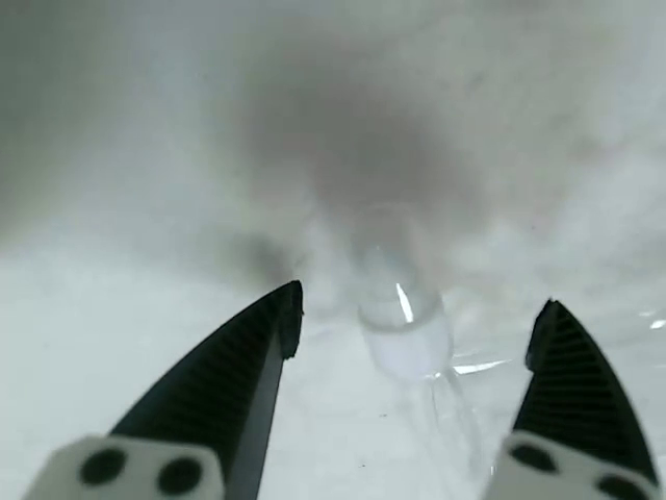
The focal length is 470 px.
From the lens, point (67, 126) is about 113 millimeters away.
Depth-wise, of point (523, 320) and point (132, 366), the nearer is point (132, 366).
From the lens, point (380, 271) is about 149 millimeters away.
